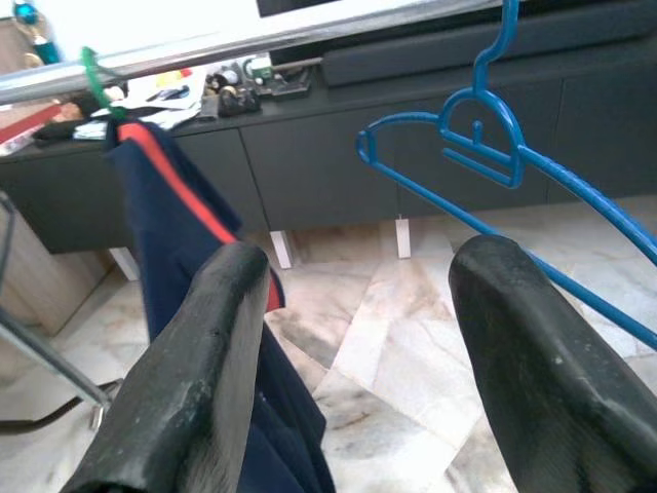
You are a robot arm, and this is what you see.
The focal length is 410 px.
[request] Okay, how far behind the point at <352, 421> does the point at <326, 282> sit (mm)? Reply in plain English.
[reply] About 288 millimetres further away.
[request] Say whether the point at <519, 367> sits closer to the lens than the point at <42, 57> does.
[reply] Yes
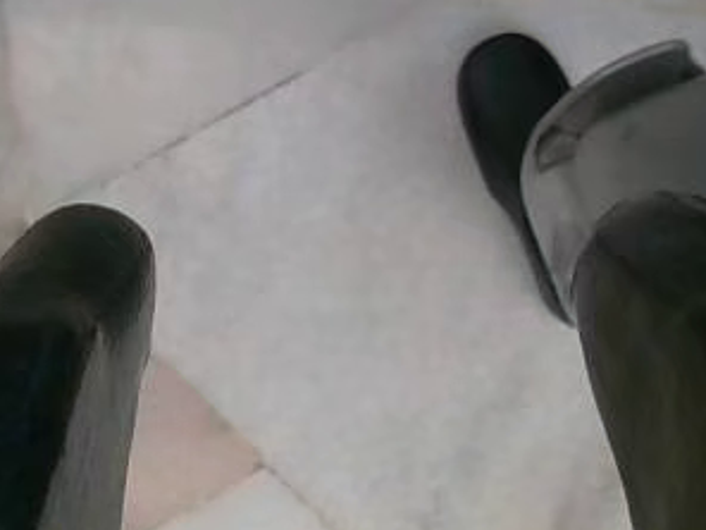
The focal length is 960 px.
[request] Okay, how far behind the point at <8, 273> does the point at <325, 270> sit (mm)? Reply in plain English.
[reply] About 508 millimetres further away.
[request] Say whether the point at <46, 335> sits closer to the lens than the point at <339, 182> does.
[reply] Yes
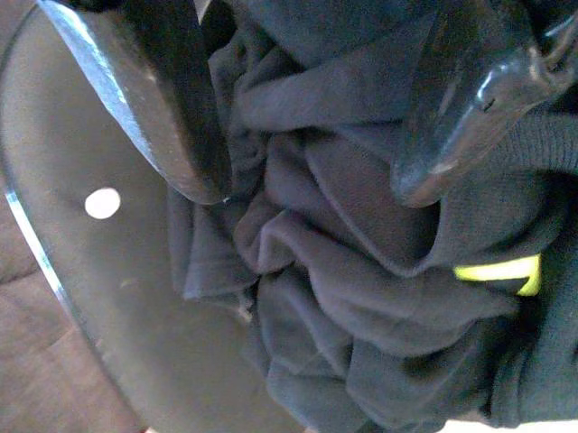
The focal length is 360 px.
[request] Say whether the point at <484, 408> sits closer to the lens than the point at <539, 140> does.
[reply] No
